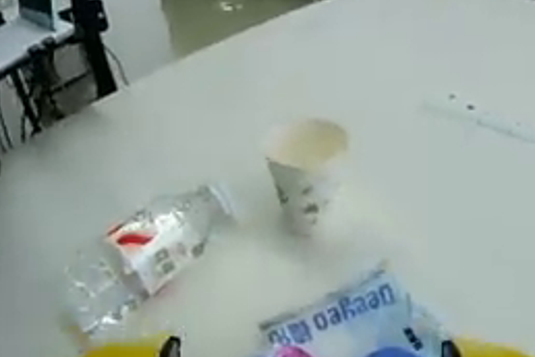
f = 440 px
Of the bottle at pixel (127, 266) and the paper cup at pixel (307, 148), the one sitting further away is the paper cup.
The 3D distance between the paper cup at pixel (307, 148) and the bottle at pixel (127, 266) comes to 6.9 in.
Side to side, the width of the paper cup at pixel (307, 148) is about 2.1 in.
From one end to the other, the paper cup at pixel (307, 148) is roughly 3.7 in.
